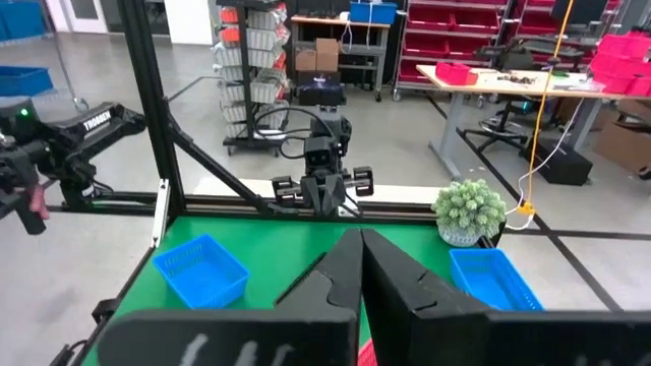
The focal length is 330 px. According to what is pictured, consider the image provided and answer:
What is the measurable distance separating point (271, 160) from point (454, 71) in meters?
1.581

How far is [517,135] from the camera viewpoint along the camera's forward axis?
3.300m

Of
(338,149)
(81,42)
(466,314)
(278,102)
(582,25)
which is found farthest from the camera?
(81,42)

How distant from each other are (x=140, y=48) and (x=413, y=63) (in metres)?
4.216

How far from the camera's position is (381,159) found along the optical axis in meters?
2.981

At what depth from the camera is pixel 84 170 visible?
75.8 cm

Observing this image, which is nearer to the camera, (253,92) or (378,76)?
(253,92)

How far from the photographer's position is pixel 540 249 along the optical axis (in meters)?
2.038

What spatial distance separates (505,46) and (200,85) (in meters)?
3.775

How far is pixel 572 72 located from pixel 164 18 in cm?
563.8

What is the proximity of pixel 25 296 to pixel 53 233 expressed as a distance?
1.665ft

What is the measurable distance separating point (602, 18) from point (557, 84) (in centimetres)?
279.0

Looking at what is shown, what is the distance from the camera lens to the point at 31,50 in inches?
143.26

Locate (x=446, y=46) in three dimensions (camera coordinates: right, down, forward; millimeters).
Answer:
(1511, -1776, 4181)

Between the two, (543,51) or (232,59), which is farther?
(543,51)

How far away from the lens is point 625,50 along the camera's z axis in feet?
7.436

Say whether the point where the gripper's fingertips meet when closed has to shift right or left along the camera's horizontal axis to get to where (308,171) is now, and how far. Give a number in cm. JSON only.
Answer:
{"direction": "left", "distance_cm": 4.5}

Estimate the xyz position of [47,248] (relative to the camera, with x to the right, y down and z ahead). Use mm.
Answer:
(-1618, 363, 1888)

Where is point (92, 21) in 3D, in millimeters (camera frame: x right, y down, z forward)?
(-3355, -2338, 4661)

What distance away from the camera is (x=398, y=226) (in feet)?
2.654

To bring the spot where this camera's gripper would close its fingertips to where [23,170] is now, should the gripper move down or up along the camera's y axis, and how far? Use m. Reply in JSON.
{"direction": "up", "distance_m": 0.046}

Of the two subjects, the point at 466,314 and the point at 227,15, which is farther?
the point at 227,15

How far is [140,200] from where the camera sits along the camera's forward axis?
0.829 metres

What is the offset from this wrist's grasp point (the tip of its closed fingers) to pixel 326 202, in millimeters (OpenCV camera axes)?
(-13, 11, 464)

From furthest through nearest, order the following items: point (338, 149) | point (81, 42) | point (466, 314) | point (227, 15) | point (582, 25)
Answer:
point (81, 42), point (582, 25), point (227, 15), point (338, 149), point (466, 314)

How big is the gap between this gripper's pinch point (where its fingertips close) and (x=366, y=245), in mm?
19

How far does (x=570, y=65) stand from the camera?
312.1cm
